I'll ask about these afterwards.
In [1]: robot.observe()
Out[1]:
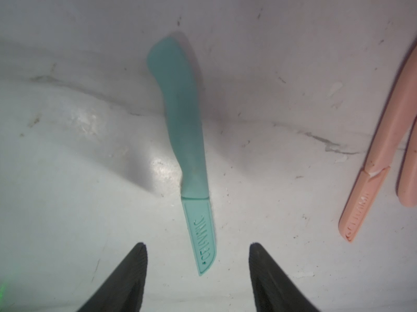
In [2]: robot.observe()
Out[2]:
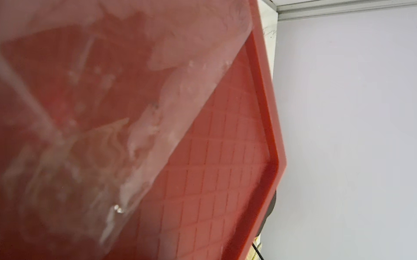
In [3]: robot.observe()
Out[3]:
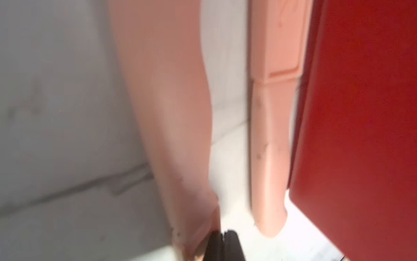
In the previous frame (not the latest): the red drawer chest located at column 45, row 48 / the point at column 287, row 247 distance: 83.8 centimetres.
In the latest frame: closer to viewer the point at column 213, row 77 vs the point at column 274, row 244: The point at column 213, row 77.
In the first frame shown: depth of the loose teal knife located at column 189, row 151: 10.9 centimetres.
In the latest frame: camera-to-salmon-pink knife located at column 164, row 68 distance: 5.5 centimetres.
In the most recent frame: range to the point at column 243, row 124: 8.4 centimetres.
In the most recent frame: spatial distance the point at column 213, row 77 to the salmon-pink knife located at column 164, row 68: 1.6 centimetres.
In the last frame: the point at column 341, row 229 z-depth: 10.4 centimetres.
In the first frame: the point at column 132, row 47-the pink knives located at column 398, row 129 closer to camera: The point at column 132, row 47.
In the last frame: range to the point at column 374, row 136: 7.1 centimetres.
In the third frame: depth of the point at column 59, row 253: 6.8 centimetres.
